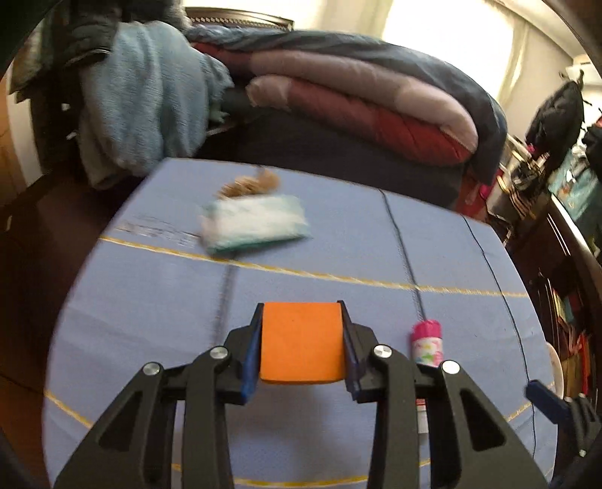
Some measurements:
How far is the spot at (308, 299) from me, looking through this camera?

~17.3 centimetres

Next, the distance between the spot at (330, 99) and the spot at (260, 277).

~43.2 centimetres

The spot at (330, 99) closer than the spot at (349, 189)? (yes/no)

no

